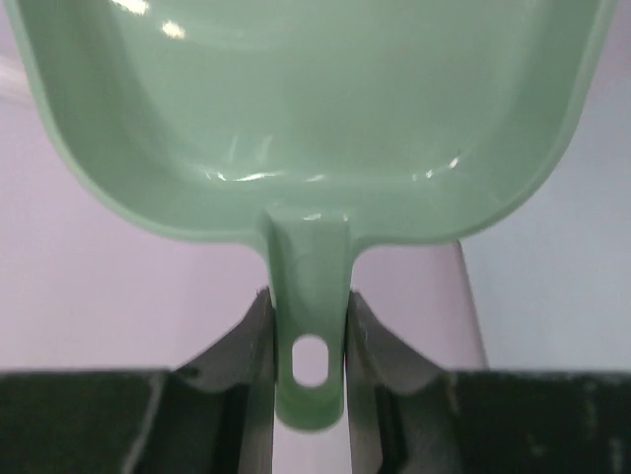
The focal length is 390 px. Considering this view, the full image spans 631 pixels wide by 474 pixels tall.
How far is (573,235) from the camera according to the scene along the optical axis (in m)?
0.491

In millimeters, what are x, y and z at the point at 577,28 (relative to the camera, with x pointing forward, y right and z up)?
(94, 63, 52)

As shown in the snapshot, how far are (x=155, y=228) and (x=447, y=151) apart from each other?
93 millimetres

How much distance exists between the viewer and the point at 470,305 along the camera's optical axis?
0.615 metres

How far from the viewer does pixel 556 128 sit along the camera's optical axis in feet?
0.329

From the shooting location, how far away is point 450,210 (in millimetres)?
116

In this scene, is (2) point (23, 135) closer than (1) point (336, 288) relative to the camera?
No

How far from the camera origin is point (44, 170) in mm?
441

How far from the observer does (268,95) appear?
0.391ft

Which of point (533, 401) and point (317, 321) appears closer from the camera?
point (533, 401)

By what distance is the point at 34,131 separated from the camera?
454 mm

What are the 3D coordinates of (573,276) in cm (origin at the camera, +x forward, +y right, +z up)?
(48.1, 32.0, -4.6)

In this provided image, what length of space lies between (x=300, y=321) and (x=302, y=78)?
0.075 m

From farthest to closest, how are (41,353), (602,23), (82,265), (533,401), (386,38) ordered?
(82,265), (41,353), (386,38), (602,23), (533,401)

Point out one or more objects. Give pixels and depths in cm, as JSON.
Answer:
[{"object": "mint-green dustpan", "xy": [306, 109], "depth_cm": 12.1}]

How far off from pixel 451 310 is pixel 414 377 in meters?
0.622

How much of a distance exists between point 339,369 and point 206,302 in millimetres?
370

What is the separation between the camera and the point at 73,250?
41.7 centimetres
